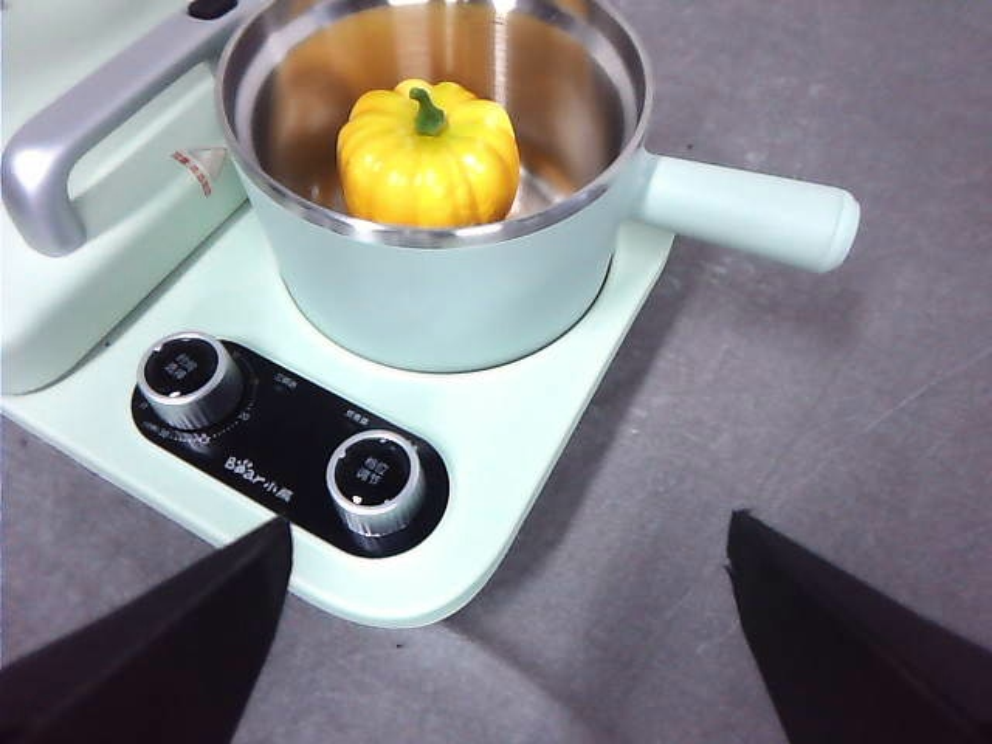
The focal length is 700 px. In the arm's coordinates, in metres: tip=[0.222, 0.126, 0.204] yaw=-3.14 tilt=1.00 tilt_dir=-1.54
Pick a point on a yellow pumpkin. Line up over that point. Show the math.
Yellow pumpkin: pixel (428, 158)
Spot straight below the gripper: (521, 726)
Offset right in the image: about -0.037 m
Offset up in the image: about 0.186 m
Image right, in the arm's axes = (cos(yaw), sin(yaw)) = (cos(-3.14), sin(-3.14)) = (-1.000, -0.002)
Image up, in the arm's axes = (-sin(yaw), cos(yaw)) = (0.002, -1.000)
Move = offset right * image right + offset up * image up = -0.037 * (-1.000, -0.002) + 0.186 * (0.002, -1.000) = (0.037, -0.186) m
Target = tip + move = (0.222, 0.126) + (0.037, -0.186) = (0.259, -0.060) m
Length of the move = sqrt(0.037^2 + (-0.186)^2) = 0.190 m
Already lined up (within 0.02 m)? 0.190 >= 0.02, so no
